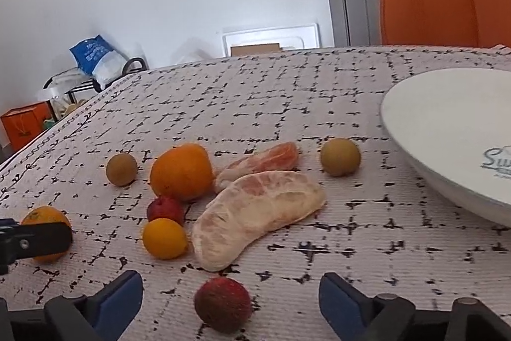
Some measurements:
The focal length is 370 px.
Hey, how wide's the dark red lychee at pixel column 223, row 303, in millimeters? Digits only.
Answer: 26
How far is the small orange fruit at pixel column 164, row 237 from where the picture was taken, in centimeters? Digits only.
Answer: 20.7
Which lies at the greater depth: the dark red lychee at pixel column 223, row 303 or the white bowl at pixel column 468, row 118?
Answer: white bowl
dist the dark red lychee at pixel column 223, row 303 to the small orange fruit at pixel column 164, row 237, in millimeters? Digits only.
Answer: 66
